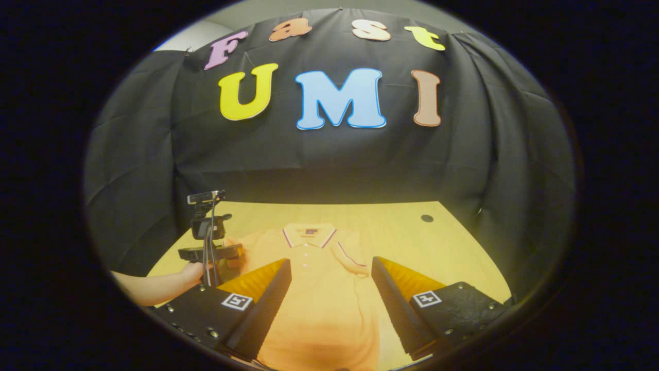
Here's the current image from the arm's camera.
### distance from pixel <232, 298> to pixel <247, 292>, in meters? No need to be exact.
0.02 meters

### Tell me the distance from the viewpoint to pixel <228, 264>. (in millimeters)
364 millimeters

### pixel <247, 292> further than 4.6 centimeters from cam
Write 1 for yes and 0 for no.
1

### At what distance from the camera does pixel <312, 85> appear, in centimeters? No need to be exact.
55 centimeters

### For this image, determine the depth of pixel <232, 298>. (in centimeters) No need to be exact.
6 centimeters

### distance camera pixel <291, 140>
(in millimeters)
643 millimeters

